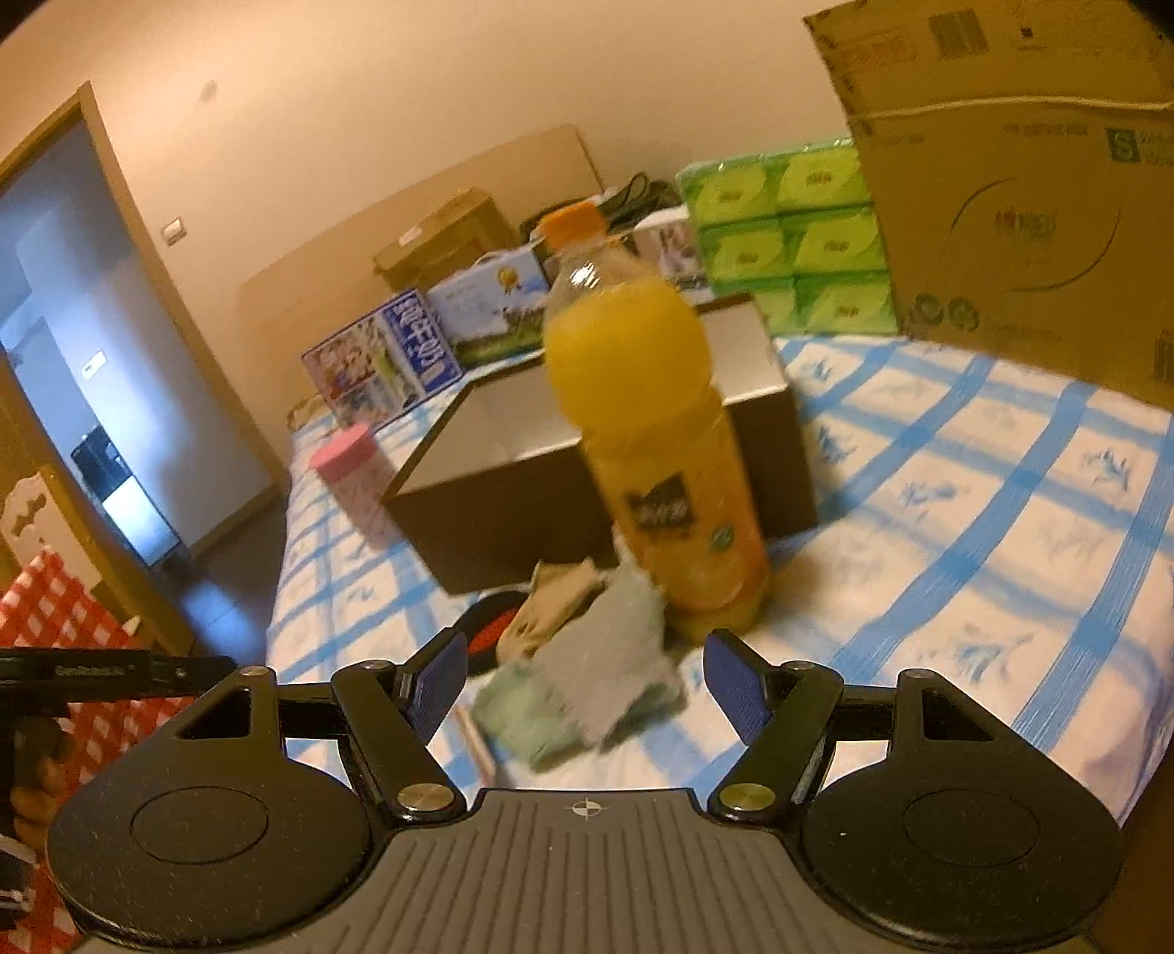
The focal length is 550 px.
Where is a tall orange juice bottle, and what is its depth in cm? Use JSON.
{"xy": [629, 365], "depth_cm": 25.9}
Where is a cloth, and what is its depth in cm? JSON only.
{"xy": [992, 541], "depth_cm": 30.2}
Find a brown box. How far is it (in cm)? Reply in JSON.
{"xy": [495, 494], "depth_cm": 42.0}
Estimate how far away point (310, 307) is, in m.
1.584
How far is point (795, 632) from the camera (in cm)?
32.9
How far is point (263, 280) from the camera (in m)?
1.500
